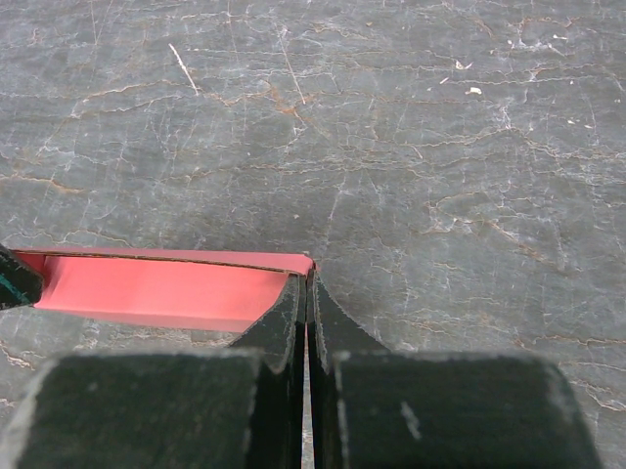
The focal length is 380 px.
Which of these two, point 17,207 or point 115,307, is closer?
point 115,307

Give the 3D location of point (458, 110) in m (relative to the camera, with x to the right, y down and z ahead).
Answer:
(0.102, -0.087, 0.265)

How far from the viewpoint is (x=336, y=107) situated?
28.0 cm

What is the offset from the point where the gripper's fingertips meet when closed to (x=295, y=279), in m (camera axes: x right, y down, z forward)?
(-0.003, -0.002, -0.014)

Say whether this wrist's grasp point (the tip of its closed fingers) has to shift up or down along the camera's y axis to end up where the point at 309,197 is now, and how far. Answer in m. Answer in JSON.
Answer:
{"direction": "up", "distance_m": 0.043}

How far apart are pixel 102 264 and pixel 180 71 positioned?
209mm

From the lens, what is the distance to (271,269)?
0.503ft

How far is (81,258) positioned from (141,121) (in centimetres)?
16.8

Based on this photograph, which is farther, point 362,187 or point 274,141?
point 274,141

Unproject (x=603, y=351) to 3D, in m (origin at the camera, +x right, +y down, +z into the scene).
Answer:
(0.154, 0.061, 0.199)

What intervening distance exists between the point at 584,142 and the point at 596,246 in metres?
0.07

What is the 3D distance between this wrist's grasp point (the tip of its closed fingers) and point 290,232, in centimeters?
10.3

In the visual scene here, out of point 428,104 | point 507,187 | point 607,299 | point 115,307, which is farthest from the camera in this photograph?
point 428,104

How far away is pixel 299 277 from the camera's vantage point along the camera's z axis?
0.14 meters

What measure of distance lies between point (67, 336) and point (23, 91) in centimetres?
23.5

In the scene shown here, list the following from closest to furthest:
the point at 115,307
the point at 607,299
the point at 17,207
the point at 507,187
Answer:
1. the point at 115,307
2. the point at 607,299
3. the point at 507,187
4. the point at 17,207

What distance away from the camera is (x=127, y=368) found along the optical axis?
0.03 metres

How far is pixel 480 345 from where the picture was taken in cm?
20.9

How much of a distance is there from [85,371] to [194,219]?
0.787 ft

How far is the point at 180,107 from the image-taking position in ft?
0.99

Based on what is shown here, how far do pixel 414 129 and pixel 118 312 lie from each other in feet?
0.70

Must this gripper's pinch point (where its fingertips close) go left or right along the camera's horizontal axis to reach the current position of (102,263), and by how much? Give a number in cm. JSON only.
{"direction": "left", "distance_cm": 9.2}

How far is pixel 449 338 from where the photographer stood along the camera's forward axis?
213 mm

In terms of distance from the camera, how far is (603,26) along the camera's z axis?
0.27m

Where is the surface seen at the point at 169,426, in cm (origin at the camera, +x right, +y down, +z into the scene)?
(-1.1, 1.5, 3.0)

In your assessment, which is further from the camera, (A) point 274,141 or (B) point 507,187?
(A) point 274,141

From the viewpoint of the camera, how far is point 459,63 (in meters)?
0.28
